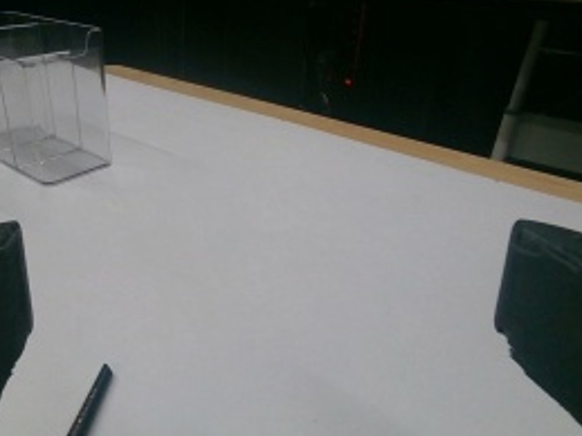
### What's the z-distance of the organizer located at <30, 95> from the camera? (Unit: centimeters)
It's 29.1 centimeters away.

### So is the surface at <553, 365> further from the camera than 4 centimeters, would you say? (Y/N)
Y

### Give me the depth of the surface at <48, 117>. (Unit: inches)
It's 12.1 inches away.

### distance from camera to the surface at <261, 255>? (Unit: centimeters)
The surface at <261, 255> sits about 27.5 centimeters away.

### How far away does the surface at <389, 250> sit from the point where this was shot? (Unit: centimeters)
It's roughly 29.5 centimeters from the lens.

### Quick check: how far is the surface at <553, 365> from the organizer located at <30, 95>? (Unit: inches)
~12.2 inches

